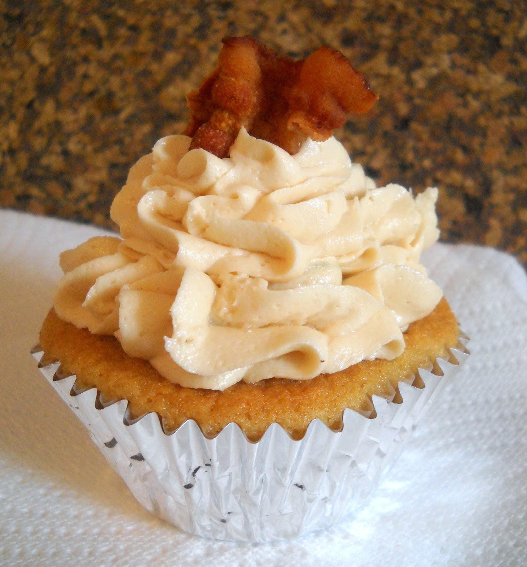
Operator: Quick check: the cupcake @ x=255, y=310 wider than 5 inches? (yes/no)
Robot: No.
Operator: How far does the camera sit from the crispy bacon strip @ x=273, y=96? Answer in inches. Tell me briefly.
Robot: The camera is 5.6 inches from the crispy bacon strip @ x=273, y=96.
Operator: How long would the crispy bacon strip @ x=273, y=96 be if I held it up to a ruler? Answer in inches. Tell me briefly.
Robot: Roughly 1.2 inches at its longest.
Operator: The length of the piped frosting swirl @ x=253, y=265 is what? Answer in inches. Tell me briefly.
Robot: close to 2.4 inches
